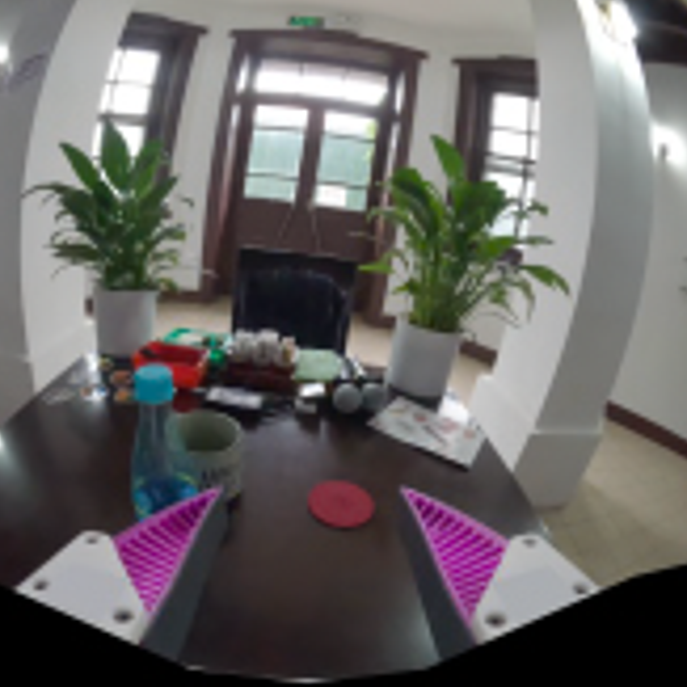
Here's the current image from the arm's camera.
The dark round table @ [280, 575] is at a depth of 0.343 m.
From the lens, the round red coaster @ [343, 503] is about 0.461 m away.
Measured from the camera, the point at [406, 103] is 2.969 m away.
The camera depth at the point at [263, 575] is 0.338 m.
The distance from the camera to the point at [170, 301] minus the distance to the point at [263, 271] comes out to 2.361 m.
From the round red coaster @ [343, 503] to the point at [263, 271] it is 0.964 m.
From the viewpoint of this photo, the point at [107, 562] is 0.069 m away.
The camera's distance to the point at [90, 453] comes out to 0.444 m.
